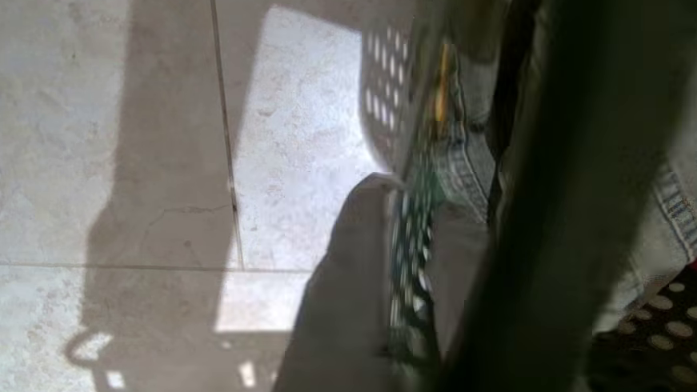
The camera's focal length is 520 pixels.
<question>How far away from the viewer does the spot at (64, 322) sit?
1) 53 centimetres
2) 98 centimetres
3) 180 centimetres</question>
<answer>1</answer>
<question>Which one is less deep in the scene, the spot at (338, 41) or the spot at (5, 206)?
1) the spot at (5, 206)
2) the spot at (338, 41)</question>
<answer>2</answer>
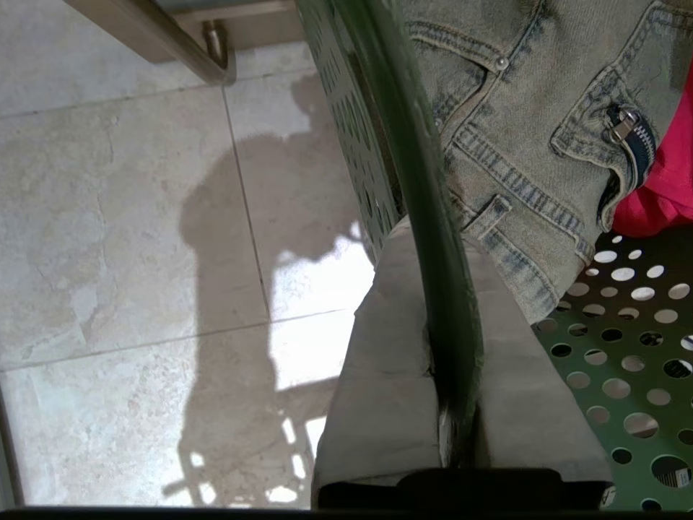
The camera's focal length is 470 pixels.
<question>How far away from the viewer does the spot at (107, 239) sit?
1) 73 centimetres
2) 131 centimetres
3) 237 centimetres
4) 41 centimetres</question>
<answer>1</answer>
